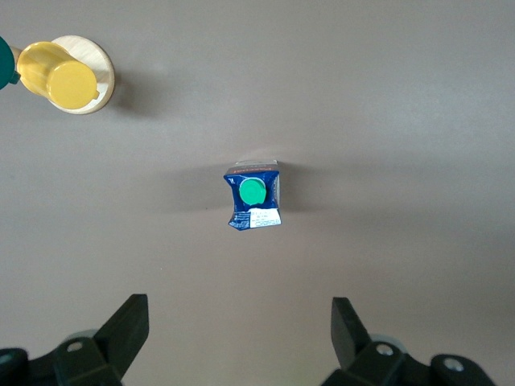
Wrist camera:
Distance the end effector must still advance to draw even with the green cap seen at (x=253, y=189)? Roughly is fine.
22 centimeters
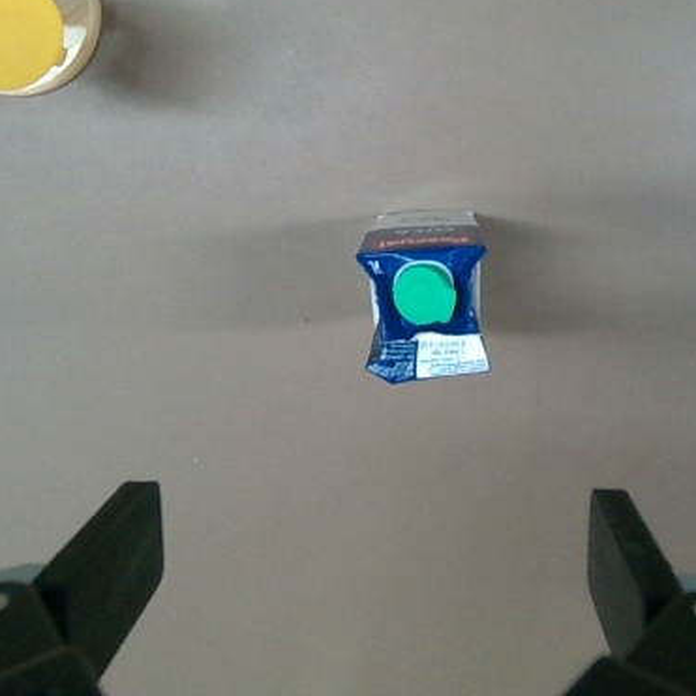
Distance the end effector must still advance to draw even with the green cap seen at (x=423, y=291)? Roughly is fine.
22 centimeters
